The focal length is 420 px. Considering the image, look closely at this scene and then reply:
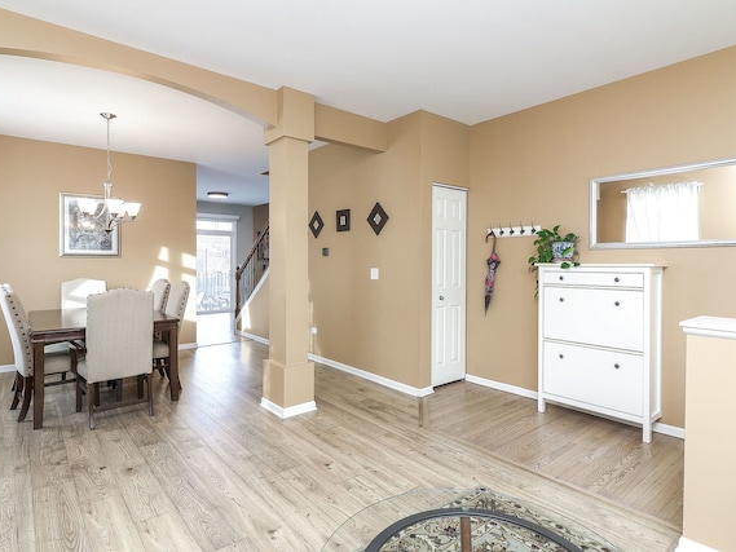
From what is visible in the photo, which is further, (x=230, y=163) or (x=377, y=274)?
(x=230, y=163)

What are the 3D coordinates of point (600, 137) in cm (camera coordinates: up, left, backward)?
(114, -192, -343)

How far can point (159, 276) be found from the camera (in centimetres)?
593

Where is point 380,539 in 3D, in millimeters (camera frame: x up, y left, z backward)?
(-900, -44, -1435)

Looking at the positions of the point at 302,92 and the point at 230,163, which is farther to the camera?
the point at 230,163

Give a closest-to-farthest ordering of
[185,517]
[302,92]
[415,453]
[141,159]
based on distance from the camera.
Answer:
[185,517]
[415,453]
[302,92]
[141,159]

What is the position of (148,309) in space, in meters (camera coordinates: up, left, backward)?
(-0.27, 1.79, -3.47)

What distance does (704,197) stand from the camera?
9.55ft

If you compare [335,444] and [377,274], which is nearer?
[335,444]

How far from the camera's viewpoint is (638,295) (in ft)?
9.70

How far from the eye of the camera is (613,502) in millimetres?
2224

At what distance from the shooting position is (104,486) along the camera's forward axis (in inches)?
94.9

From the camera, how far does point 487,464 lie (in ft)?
8.70

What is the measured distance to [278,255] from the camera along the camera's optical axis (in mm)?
3618

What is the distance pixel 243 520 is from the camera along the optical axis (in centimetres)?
211

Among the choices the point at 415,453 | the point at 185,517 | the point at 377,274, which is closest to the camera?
the point at 185,517

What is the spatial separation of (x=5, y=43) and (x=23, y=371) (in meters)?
2.35

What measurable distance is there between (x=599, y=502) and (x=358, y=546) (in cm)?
151

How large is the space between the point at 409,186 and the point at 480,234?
91 cm

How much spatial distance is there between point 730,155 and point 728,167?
3.0 inches

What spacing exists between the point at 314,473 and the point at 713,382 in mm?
2094

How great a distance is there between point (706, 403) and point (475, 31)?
2.40m

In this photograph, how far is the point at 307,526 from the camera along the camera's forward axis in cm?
206
